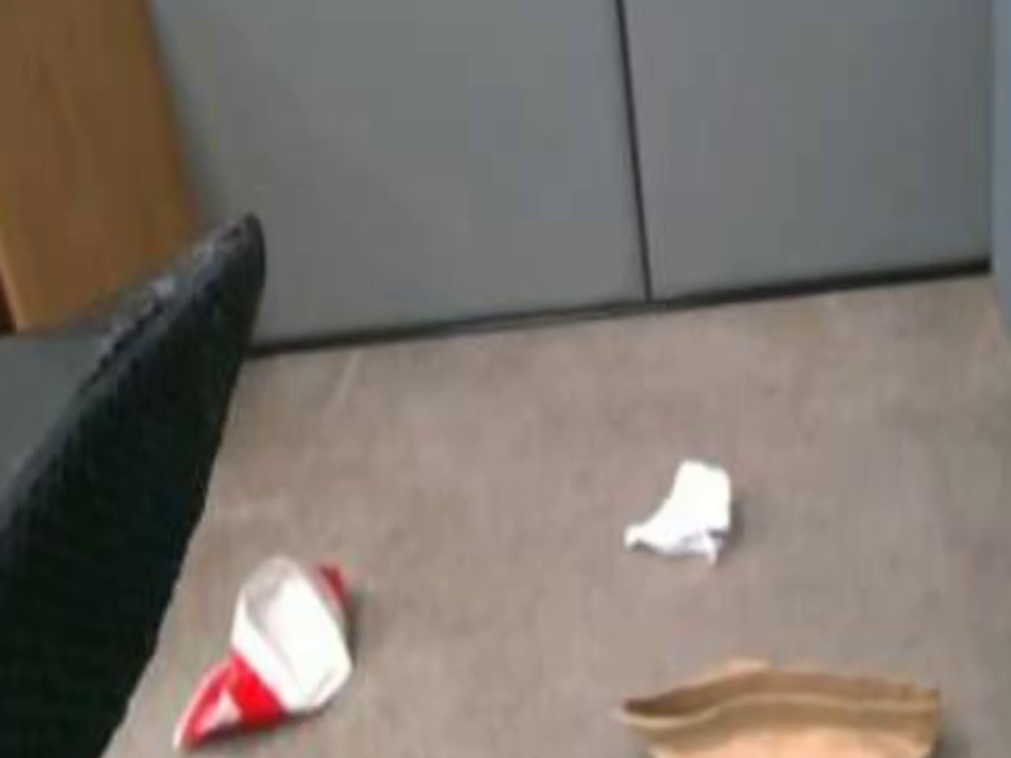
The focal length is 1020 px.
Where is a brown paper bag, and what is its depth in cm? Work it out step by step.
Location: (769, 746)
Endpoints: (647, 744), (936, 744)
Apparent size = 936 - 647 = 289 px
Real size ≈ 20.2 cm
Distance = focal length * real size / apparent size = 1020 * 20.2 / 289 = 71.3 cm
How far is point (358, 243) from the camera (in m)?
1.284
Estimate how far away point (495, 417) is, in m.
1.139
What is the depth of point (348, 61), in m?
1.203
